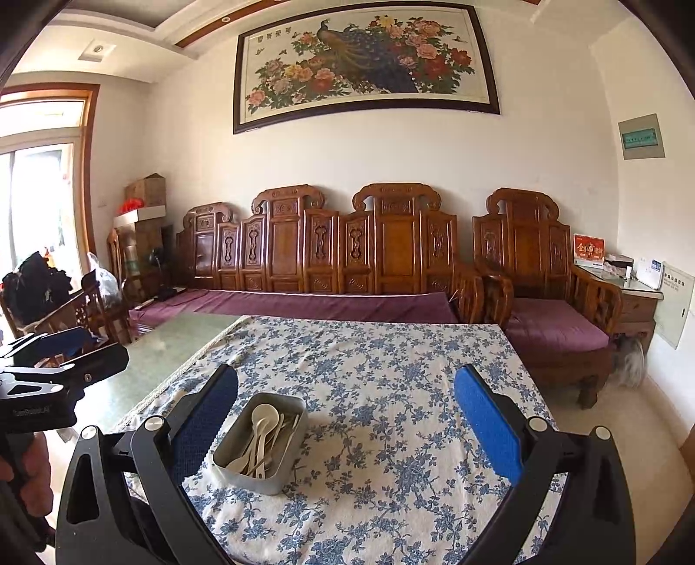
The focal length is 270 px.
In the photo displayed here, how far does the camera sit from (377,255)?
60.56 inches

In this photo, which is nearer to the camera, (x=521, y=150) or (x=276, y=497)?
(x=276, y=497)

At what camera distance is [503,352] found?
0.68 metres

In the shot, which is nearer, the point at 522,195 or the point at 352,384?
the point at 352,384

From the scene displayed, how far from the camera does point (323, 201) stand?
158.4 cm

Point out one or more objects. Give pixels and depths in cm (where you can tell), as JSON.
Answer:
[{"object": "grey metal tin", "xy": [243, 471]}, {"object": "blue-flowered tablecloth", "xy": [390, 435], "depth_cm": 45.9}]

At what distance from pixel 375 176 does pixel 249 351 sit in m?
1.24

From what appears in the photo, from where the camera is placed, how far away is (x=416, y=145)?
1.38 m

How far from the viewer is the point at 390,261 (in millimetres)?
1523

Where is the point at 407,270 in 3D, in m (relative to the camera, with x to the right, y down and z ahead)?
(0.350, -0.129, 1.505)

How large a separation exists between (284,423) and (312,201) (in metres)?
1.39

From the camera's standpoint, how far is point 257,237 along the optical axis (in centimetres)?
171.2

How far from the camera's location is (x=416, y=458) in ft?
1.30

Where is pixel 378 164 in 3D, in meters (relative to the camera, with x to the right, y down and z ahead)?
(0.193, -0.776, 1.474)

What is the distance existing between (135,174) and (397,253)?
2.65 meters

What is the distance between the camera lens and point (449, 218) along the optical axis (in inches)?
55.87

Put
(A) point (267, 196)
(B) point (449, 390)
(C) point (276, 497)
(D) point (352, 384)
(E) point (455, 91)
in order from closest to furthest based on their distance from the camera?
(C) point (276, 497) < (B) point (449, 390) < (D) point (352, 384) < (E) point (455, 91) < (A) point (267, 196)

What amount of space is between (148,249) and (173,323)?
3.923 feet
